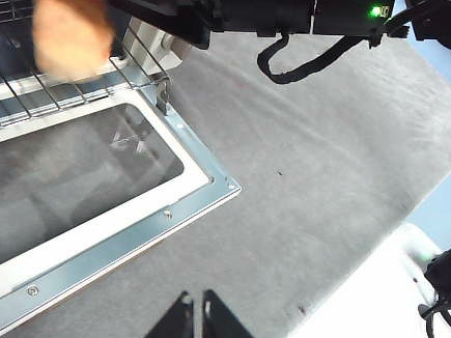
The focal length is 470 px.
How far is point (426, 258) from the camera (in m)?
0.557
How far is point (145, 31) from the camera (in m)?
0.437
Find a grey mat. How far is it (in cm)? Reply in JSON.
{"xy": [326, 181], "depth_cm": 56.4}
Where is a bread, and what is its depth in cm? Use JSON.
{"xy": [72, 21], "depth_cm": 30.2}
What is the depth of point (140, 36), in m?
0.442
